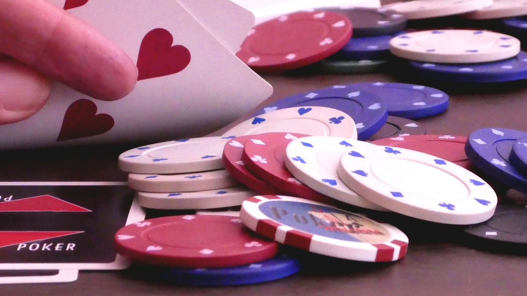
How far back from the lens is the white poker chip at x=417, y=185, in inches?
Close to 11.3 in.
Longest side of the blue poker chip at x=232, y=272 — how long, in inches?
Estimated 1.3 in.
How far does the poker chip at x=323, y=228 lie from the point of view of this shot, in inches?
Maybe 10.5 in.
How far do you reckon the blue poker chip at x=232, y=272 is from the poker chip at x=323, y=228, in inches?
The distance is about 1.0 in.
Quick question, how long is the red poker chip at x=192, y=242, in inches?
Roughly 1.5 in at its longest.
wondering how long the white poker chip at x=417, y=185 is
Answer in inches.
Around 1.6 in, longest side.
